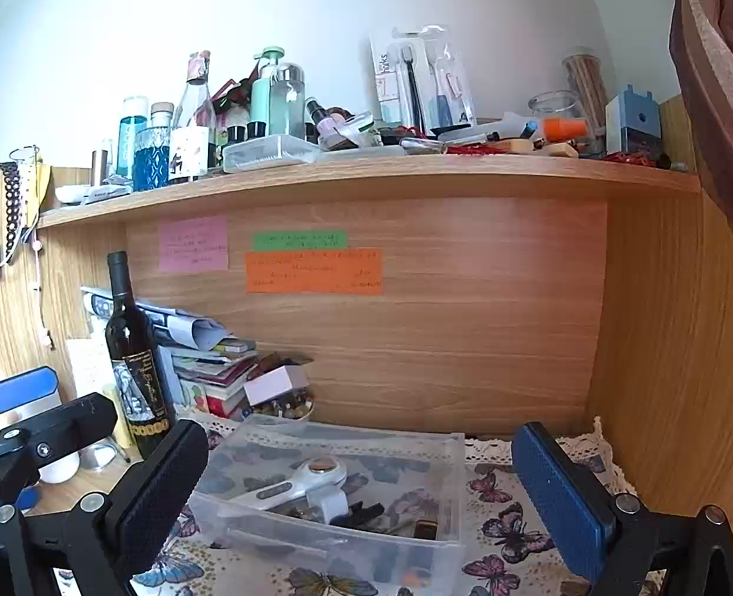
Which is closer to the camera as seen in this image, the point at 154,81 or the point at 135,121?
the point at 135,121

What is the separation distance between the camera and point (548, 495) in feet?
0.253

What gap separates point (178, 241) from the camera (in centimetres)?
54.4

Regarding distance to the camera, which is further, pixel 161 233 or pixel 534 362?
pixel 161 233

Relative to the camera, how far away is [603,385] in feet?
1.332

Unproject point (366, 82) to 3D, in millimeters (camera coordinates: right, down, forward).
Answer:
(2, -314, 464)

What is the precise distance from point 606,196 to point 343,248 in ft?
1.133

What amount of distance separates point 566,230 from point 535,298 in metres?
0.103

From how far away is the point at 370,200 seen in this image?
47.5cm

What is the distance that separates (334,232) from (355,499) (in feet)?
1.123

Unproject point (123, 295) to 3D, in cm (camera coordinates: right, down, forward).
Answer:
(-30.5, -0.9, 38.5)

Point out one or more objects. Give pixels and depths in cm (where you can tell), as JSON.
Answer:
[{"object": "dark wine bottle", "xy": [134, 358], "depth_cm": 38.3}, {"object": "white handheld magnifier", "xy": [290, 485], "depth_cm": 35.2}, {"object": "clear plastic bin", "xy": [429, 547]}]

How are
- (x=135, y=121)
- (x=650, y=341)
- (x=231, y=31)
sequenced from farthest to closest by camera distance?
(x=231, y=31), (x=135, y=121), (x=650, y=341)

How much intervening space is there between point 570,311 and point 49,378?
0.562m

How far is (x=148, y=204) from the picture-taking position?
0.306 meters

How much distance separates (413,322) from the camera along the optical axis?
499 millimetres

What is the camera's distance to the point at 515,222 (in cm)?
44.3

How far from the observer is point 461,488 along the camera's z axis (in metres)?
0.282
